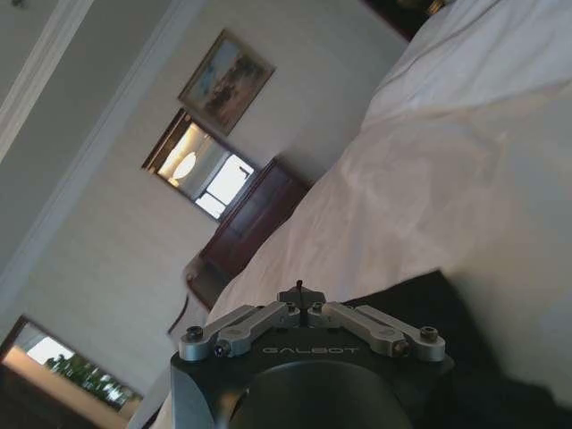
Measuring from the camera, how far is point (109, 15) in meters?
2.55

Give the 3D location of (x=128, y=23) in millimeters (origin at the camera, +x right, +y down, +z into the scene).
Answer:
(-1227, -1560, 2786)

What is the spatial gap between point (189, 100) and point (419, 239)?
332.1 cm

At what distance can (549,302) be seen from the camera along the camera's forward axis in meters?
0.23

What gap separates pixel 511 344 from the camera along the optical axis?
232 mm

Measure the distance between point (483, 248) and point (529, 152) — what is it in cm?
11.1

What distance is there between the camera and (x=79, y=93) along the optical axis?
2836 mm

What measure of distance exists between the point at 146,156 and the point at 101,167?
18.86 inches

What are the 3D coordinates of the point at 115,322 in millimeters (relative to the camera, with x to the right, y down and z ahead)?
(-1839, 1161, 3874)

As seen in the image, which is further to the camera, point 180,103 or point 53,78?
point 180,103

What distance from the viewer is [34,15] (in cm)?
218.2

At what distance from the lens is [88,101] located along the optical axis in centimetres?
300.6

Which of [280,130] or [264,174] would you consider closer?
[264,174]

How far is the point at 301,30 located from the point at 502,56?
3.13 metres

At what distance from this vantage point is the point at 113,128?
3402mm

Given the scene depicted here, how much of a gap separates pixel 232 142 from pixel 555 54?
320.8 cm

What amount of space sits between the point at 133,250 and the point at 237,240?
50.61 inches

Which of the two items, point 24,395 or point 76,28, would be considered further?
point 24,395

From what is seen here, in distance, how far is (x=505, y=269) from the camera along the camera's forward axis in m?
0.27

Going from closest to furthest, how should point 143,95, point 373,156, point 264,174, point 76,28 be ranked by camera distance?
point 373,156, point 76,28, point 264,174, point 143,95

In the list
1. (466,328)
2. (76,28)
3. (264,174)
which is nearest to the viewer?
(466,328)

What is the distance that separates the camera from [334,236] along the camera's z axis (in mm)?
714

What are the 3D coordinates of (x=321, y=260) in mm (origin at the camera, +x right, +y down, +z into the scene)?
(77, 83, 678)
